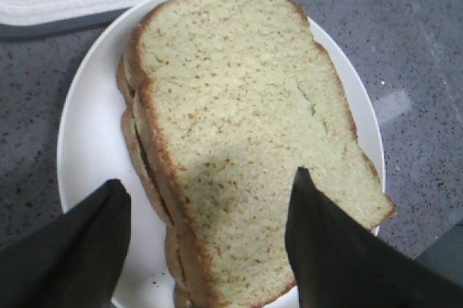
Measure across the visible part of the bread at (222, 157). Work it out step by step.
Physical size: about 11.4 cm
Edge pixels: (146, 190), (347, 104)
Size in pixels = sqrt((347 - 146)^2 + (190 - 104)^2) = 219 px
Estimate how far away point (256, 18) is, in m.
0.198
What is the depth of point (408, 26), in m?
0.309
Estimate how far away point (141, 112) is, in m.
0.169
